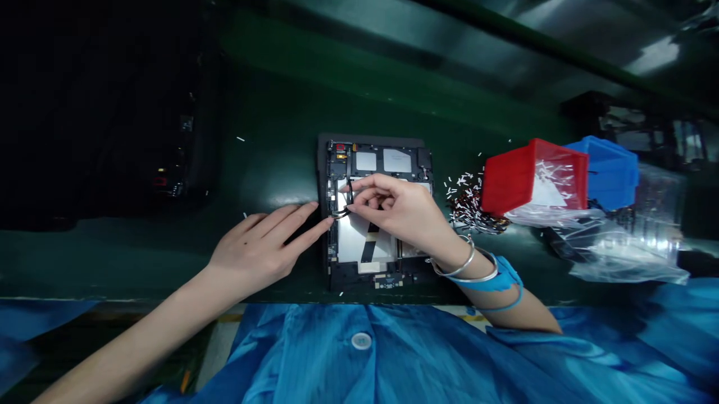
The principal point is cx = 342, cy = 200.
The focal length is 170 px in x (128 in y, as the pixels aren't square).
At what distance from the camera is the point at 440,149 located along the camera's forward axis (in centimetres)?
28.7

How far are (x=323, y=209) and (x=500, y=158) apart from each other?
0.981 feet

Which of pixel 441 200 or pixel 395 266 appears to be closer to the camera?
pixel 395 266

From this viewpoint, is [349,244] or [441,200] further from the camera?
[441,200]

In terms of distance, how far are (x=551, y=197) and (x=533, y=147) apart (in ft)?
0.34

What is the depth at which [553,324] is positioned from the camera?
191mm

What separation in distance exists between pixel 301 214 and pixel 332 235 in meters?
0.06

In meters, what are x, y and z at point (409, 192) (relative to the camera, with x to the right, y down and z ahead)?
(0.060, -0.010, 0.157)

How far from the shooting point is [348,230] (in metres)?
0.21

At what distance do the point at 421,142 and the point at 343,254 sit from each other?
0.23 metres

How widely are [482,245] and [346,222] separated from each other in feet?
0.82

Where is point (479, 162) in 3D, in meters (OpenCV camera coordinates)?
(0.237, -0.087, 0.303)

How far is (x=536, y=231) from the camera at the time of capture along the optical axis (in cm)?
32.1

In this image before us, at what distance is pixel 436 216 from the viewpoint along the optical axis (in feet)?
0.51

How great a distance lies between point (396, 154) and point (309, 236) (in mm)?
181

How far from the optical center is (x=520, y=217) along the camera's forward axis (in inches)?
9.67

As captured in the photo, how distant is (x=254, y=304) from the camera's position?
312mm

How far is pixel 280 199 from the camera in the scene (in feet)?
0.76

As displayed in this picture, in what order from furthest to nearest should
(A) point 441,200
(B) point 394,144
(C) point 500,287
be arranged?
(A) point 441,200 > (B) point 394,144 > (C) point 500,287

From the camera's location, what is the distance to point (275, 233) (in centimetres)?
15.6

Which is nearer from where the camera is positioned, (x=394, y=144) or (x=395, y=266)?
(x=395, y=266)

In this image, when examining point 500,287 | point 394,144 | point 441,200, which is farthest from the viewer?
point 441,200

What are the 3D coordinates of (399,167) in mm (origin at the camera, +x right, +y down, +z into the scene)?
(77, -59, 236)
